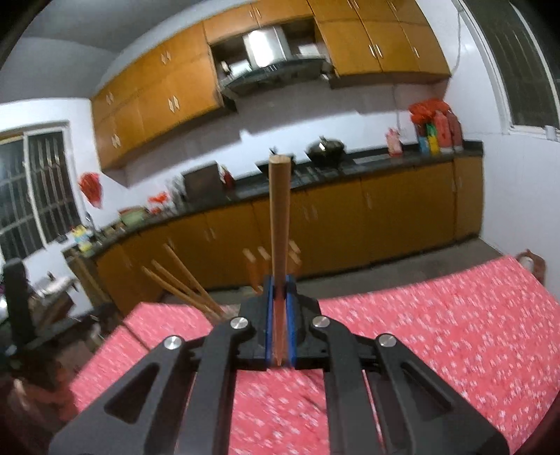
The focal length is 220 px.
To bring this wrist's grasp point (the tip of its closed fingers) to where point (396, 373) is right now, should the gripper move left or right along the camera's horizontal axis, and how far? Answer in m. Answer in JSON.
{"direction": "right", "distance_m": 0.037}

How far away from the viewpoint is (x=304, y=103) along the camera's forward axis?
66.67 inches

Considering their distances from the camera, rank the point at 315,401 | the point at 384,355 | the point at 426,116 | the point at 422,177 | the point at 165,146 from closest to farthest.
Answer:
the point at 384,355 < the point at 315,401 < the point at 422,177 < the point at 426,116 < the point at 165,146

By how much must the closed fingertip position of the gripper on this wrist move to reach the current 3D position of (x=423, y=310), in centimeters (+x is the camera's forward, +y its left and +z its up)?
(22.4, -30.2, -13.7)

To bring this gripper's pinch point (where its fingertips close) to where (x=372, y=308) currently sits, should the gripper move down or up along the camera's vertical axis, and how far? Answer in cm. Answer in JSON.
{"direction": "down", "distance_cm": 14.0}

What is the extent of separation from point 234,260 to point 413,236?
1.401 metres

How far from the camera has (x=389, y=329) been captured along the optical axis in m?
0.348

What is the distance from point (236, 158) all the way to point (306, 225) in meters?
0.983

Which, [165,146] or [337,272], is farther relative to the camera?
[165,146]

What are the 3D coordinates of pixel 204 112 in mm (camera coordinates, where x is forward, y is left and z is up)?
(1475, 604, 933)

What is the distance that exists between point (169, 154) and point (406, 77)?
2466 millimetres

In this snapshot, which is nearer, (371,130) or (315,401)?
(315,401)

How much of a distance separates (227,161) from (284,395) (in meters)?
1.980

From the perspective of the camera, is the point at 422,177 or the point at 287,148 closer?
the point at 422,177

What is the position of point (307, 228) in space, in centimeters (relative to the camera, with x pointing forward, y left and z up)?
(148.8, -19.5, -0.3)

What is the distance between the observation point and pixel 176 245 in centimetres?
166.4

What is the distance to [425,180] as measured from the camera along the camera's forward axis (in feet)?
4.118

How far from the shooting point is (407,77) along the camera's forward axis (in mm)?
1283

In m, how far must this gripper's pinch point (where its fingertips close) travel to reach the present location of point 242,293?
1.685

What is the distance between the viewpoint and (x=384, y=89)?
1533 millimetres

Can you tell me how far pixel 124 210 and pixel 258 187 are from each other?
1.597 m

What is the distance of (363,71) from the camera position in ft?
4.001

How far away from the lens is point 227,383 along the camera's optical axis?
5.1 cm

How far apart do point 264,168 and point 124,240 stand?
134.0cm

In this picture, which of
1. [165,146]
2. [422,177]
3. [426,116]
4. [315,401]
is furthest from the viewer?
[165,146]

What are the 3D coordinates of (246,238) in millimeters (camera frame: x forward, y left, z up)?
(1561, 237, -72)

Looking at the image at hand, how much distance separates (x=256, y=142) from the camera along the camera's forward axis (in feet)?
6.126
